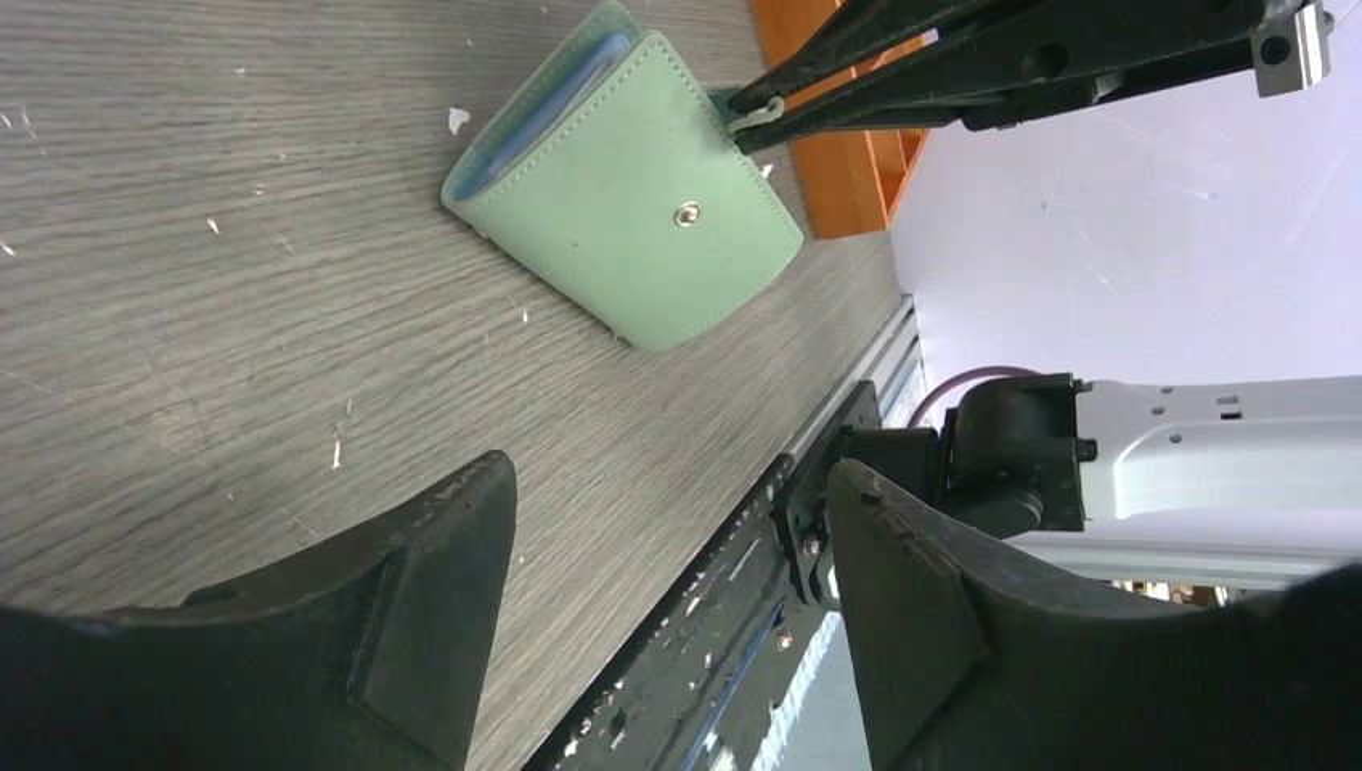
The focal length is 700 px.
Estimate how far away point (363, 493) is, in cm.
17.4
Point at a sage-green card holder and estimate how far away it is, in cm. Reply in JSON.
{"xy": [632, 208], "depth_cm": 20.9}
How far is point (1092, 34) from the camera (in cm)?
15.6
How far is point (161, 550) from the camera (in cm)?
13.5
